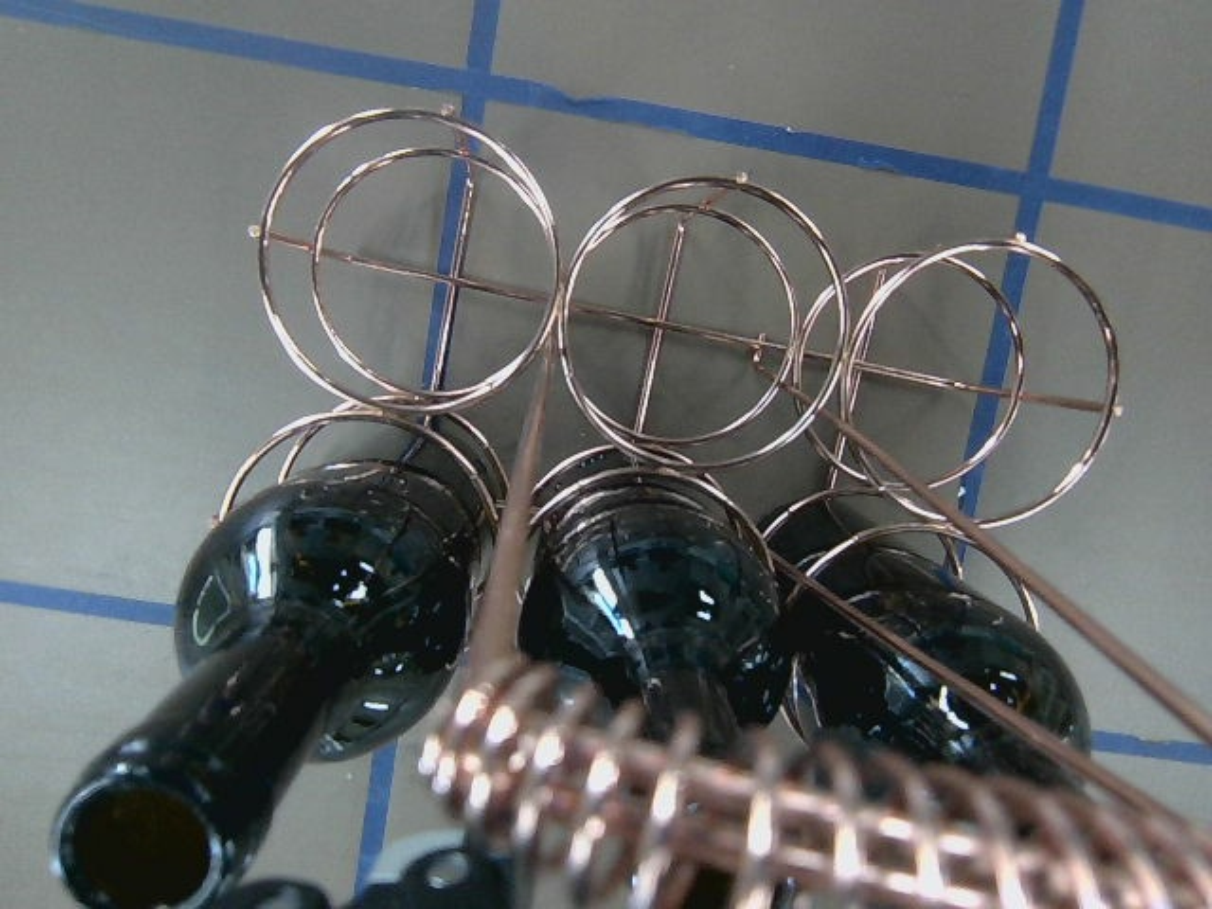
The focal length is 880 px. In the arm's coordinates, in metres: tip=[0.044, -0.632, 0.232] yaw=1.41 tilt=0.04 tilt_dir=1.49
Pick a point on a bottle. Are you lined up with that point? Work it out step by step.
Bottle: at (326, 597)
Where the gripper would land: (676, 777)
Offset right in the picture ≈ -0.074 m
Offset up in the picture ≈ 0.025 m
Picture right, in the arm's axes = (cos(yaw), sin(yaw)) = (cos(1.41), sin(1.41)) = (0.160, 0.987)
Picture up, in the arm's axes = (-sin(yaw), cos(yaw)) = (-0.987, 0.160)
Move = offset right × picture right + offset up × picture up = -0.074 × (0.160, 0.987) + 0.025 × (-0.987, 0.160) = (-0.037, -0.069) m
Goal = tip + move = (0.044, -0.632) + (-0.037, -0.069) = (0.007, -0.701) m
Length of the move = √((-0.037)² + (-0.069)²) = 0.078 m
Lined up (within 0.02 m)? 0.078 ≥ 0.02, so no
